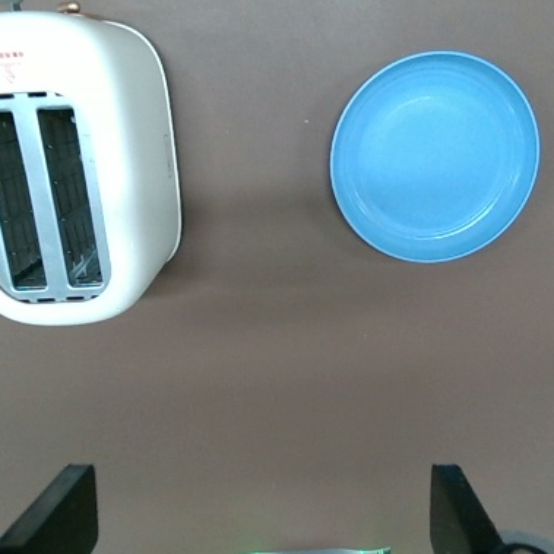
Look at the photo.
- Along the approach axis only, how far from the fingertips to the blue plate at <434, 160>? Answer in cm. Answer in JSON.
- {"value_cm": 40.0}
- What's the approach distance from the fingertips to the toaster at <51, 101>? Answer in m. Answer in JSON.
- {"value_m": 0.227}
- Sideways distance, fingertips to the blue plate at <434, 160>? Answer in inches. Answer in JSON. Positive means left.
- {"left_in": -5.5}
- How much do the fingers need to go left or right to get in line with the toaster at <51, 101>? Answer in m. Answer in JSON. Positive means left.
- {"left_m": 0.158}
